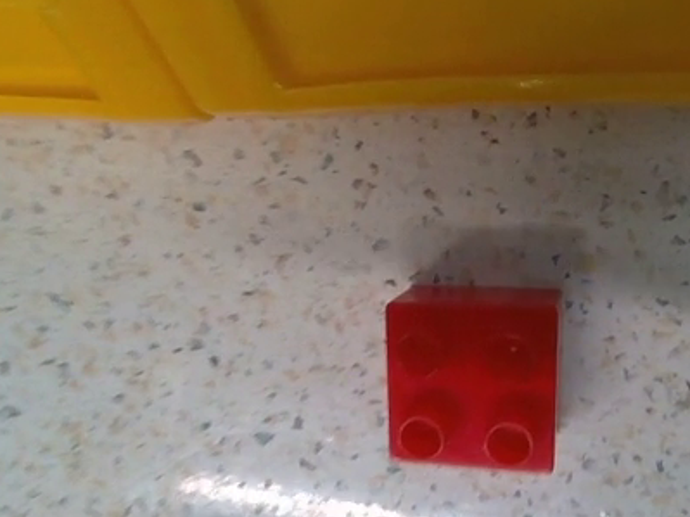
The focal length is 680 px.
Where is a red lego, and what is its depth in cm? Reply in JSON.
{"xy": [471, 350], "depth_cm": 12.2}
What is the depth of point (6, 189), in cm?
16.0
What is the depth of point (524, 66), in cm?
9.6
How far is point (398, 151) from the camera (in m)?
0.14
